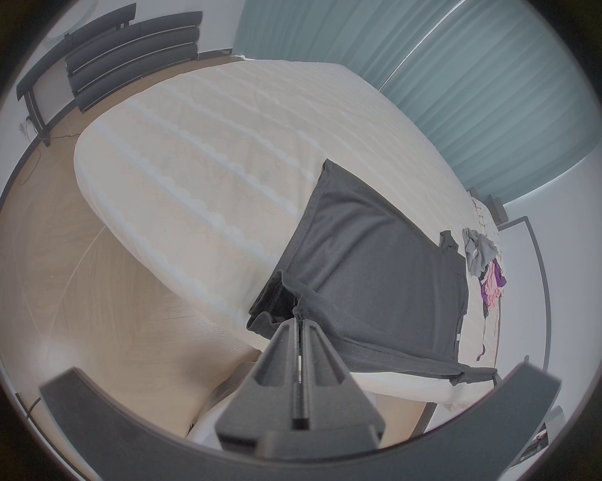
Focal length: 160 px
Depth estimate for the spot at (192,210), please. Report lengths in millimetres. Format: JSON
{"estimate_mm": 176}
Checking: how far is the spot at (347,161) from my camera right now in millimetres? Format: JSON
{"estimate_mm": 320}
What depth would a depth sensor at the camera report for the spot at (271,204) in millimetres? Format: JSON
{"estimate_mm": 220}
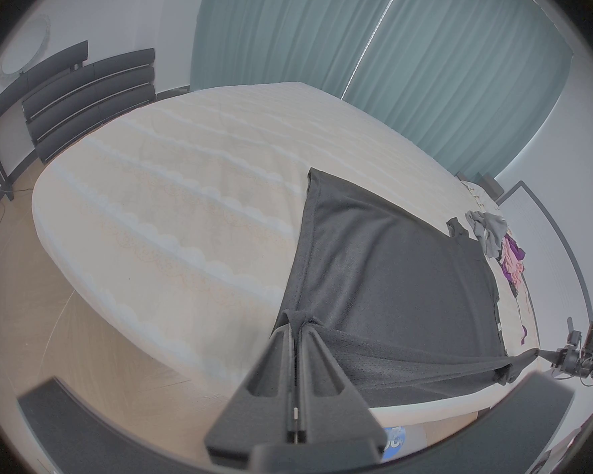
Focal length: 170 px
Depth estimate for the spot at (261,163), please. Report lengths in millimetres. Format: JSON
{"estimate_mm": 259}
Checking: how far is the spot at (365,319) from my camera right now in millimetres? Format: JSON
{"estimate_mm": 164}
What depth would a depth sensor at the camera report for the spot at (440,265) in millimetres? Format: JSON
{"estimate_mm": 266}
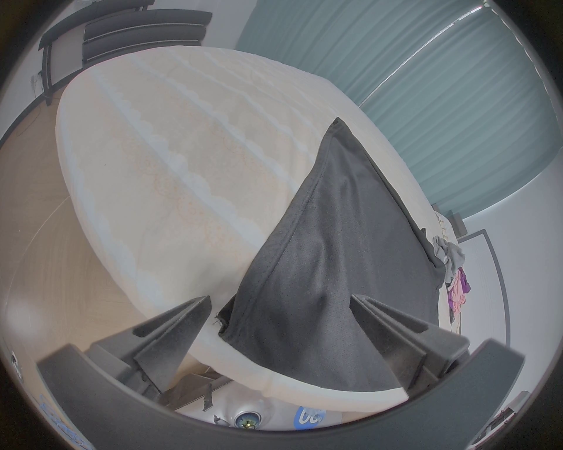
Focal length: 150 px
Depth estimate for the spot at (365,144), please. Report lengths in millimetres. Format: JSON
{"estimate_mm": 404}
Checking: how far is the spot at (158,149) from my camera right now in millimetres? Format: JSON
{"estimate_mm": 101}
What depth would a depth sensor at the camera report for the spot at (211,243) in millimetres? Format: JSON
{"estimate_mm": 102}
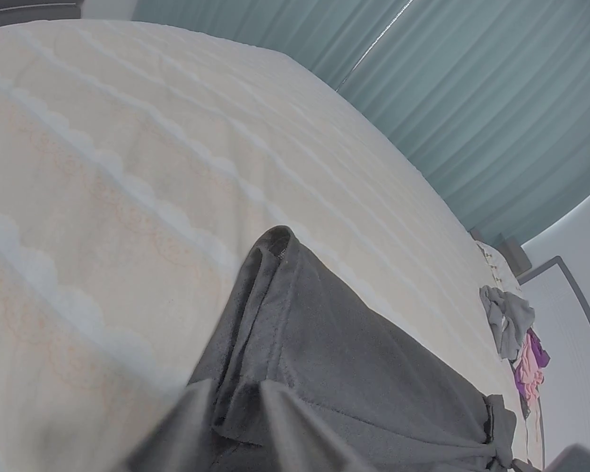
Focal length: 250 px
Depth estimate for the spot at (351,174), please. Report lengths in millimetres. Format: JSON
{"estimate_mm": 405}
Checking: how far is the spot at (110,166) from my camera right now in millimetres? Format: JSON
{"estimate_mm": 127}
What depth would a depth sensor at the camera report for the spot at (184,295) in millimetres? Format: JSON
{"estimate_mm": 115}
